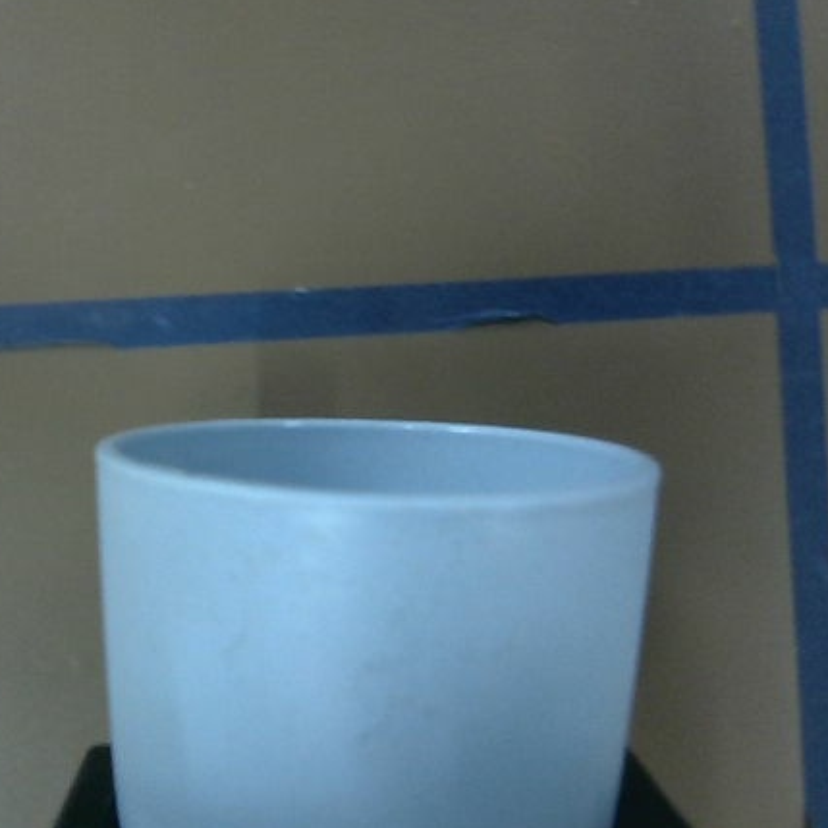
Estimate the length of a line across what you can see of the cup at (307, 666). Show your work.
Physical span ≈ 9.6 cm
Edges: (107, 666), (635, 666)
Span in the image = 635 - 107 = 528 px
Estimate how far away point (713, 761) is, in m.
0.191
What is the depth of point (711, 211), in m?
0.189
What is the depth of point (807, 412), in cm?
19.2
